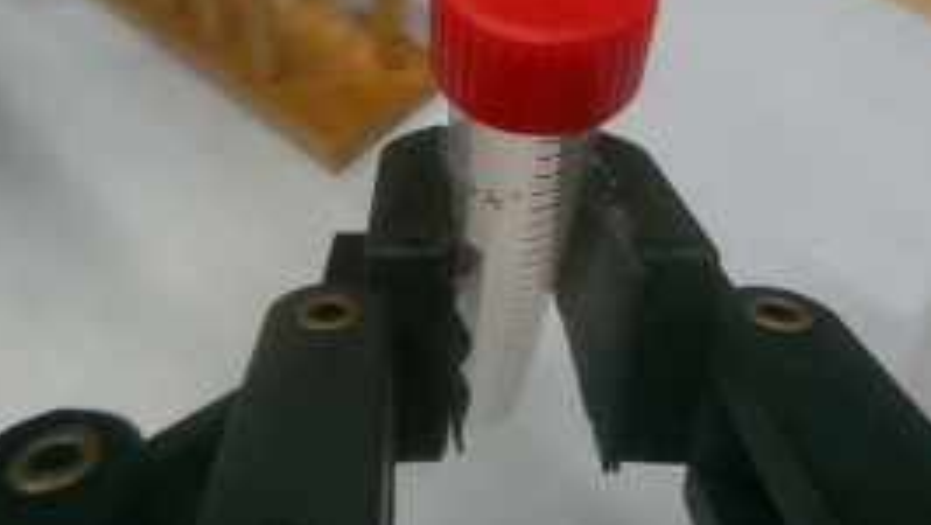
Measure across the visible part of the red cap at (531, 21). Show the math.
Physical span ≈ 1.7 cm
Opposite edges: (432, 21), (652, 21)
Apparent span = 652 − 432 = 220 px
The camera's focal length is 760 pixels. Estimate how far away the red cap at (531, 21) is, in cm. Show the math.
Depth = focal length × physical span / apparent span = 760 × 1.7 / 220 = 5.9 cm
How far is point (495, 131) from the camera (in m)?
0.065
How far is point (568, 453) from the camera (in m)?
0.225
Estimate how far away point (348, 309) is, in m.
0.070
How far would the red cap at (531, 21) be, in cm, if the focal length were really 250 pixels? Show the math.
Depth = focal length × physical span / apparent span = 250 × 1.7 / 220 = 1.9 cm
